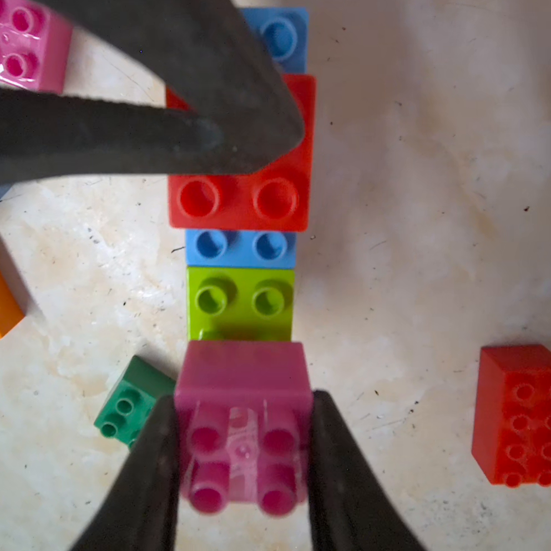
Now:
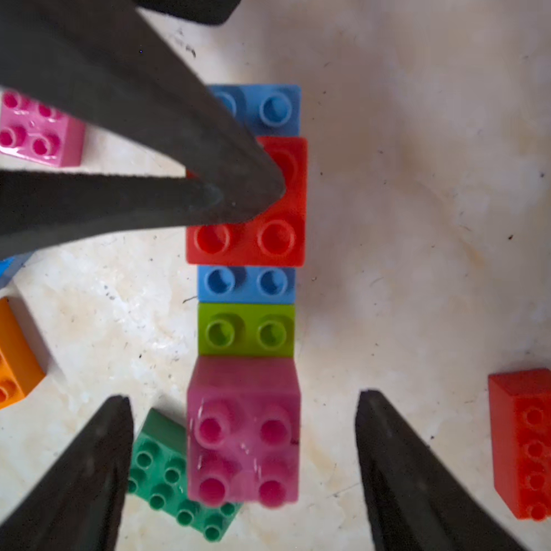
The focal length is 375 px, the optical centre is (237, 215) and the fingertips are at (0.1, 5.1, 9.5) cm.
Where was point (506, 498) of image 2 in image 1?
[483, 465]
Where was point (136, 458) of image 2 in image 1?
[117, 405]
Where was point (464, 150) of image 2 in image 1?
[490, 109]
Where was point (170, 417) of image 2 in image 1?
[152, 365]
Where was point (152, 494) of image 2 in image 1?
[132, 439]
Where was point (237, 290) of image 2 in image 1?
[230, 253]
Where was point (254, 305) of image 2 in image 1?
[249, 269]
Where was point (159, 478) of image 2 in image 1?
[139, 424]
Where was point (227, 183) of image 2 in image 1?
[229, 118]
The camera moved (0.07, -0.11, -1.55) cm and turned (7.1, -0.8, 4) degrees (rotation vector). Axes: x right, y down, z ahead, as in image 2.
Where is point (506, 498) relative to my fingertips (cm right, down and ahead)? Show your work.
In image 1: (483, 465)
Lens distortion: small, but non-square pixels can throw off triangulation
Depth ≈ 19.5 cm
Right of the camera ≈ 14.1 cm
Down from the camera ≈ 13.8 cm
Offset = (right, down, depth) - fingertips = (14.1, 13.8, 19.5) - (0.1, 5.1, 9.5) = (14.0, 8.7, 10.0) cm
Between the fingers? no
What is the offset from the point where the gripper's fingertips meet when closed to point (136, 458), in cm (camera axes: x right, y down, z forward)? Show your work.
In image 1: (117, 405)
Lens distortion: small, but non-square pixels can throw off triangulation
Depth ≈ 18.6 cm
Right of the camera ≈ -5.0 cm
Down from the camera ≈ 11.3 cm
Offset = (right, down, depth) - fingertips = (-5.0, 11.3, 18.6) - (0.1, 5.1, 9.5) = (-5.1, 6.2, 9.1) cm
Between the fingers? no
